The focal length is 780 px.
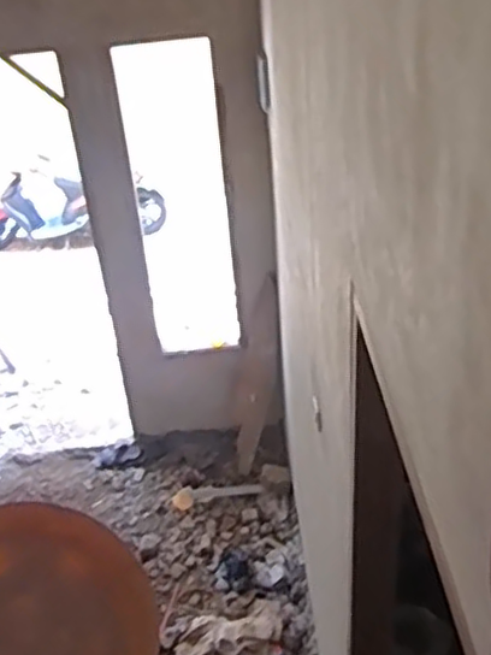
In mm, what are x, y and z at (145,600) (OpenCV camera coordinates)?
(-74, 200, 568)

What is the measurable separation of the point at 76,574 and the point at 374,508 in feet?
4.02

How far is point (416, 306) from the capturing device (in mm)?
897

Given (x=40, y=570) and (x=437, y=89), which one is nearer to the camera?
(x=40, y=570)

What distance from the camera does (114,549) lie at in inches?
22.90

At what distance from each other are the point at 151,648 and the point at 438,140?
0.51 m

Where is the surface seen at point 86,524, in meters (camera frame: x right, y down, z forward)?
(-0.120, 0.148, 0.582)

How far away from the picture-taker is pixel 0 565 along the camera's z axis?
55.6cm

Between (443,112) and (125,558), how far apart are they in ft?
1.58

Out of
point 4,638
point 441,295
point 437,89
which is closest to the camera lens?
point 4,638

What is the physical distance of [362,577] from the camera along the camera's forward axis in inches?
66.66

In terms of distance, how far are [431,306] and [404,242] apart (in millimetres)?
114

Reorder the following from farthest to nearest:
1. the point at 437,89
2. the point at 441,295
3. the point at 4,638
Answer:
the point at 441,295 > the point at 437,89 > the point at 4,638

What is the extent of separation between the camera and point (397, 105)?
903mm

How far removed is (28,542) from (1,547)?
0.02m

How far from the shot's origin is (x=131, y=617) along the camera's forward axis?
563 millimetres

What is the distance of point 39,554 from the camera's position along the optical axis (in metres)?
0.57

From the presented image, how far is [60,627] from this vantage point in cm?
55.4

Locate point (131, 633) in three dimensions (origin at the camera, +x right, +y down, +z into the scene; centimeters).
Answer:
(-8.2, 22.1, 55.7)

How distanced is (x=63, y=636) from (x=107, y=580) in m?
0.05

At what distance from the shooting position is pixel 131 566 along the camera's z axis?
57.9 centimetres

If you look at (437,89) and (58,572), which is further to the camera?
(437,89)

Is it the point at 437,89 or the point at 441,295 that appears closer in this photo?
the point at 437,89
